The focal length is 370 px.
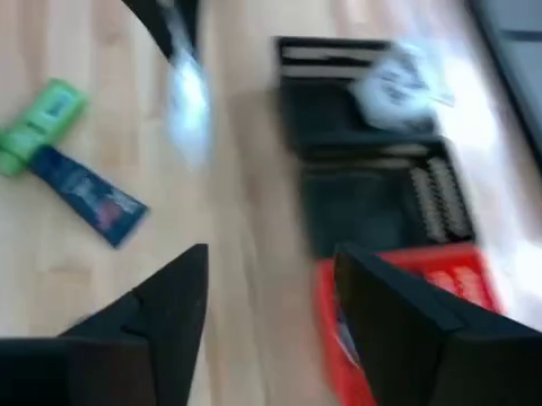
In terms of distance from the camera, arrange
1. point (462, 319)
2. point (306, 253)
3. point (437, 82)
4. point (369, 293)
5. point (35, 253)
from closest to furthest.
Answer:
point (462, 319) < point (369, 293) < point (35, 253) < point (306, 253) < point (437, 82)

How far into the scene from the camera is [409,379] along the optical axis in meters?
0.072

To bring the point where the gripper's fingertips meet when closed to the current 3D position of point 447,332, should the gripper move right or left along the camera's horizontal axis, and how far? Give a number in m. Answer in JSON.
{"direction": "right", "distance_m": 0.026}

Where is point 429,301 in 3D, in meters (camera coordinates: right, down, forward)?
(0.030, 0.019, 0.071)

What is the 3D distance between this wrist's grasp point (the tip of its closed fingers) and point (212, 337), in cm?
22.4

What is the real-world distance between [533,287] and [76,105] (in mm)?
489

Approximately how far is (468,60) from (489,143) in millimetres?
123

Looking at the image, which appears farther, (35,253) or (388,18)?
(388,18)

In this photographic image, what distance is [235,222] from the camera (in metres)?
0.345

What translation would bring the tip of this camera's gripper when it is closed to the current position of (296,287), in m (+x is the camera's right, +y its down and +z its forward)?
(0.020, 0.058, 0.229)

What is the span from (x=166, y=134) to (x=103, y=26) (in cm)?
14.8

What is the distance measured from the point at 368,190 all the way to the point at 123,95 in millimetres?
269

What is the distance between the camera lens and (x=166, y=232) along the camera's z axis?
0.326 metres

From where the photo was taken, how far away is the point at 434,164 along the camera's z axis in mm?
378

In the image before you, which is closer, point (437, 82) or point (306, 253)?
point (306, 253)

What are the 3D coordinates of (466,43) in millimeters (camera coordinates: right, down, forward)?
(260, -213, 506)

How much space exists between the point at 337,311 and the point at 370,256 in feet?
0.782

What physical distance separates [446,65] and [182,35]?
1.297 feet

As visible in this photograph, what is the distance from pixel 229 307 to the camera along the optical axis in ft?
1.043

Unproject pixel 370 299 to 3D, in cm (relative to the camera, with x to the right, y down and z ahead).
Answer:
(2.3, 2.2, 8.6)

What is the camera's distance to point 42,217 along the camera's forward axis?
11.98 inches

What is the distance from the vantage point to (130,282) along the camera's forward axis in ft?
1.000

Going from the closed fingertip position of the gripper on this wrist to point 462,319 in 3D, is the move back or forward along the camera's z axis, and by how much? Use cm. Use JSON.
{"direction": "back", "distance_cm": 4.5}

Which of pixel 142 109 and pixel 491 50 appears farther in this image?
pixel 491 50

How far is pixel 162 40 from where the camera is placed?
0.204 meters

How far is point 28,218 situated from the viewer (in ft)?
0.988

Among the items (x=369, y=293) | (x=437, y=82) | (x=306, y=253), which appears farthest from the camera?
(x=437, y=82)
